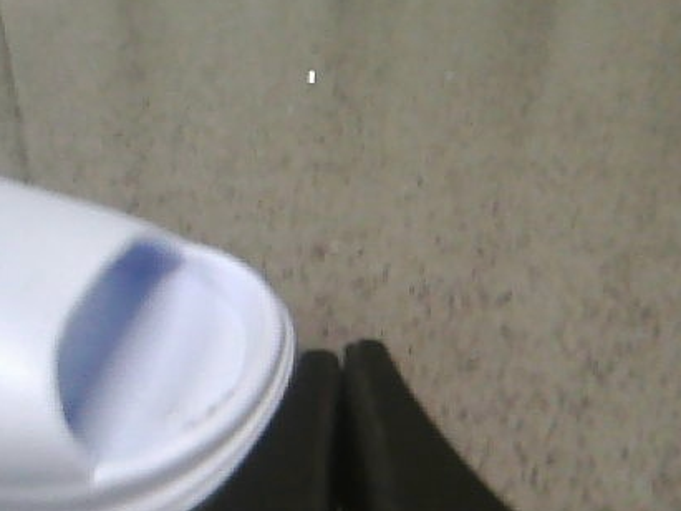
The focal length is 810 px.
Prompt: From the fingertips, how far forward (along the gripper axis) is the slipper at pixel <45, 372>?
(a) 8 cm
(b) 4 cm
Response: b

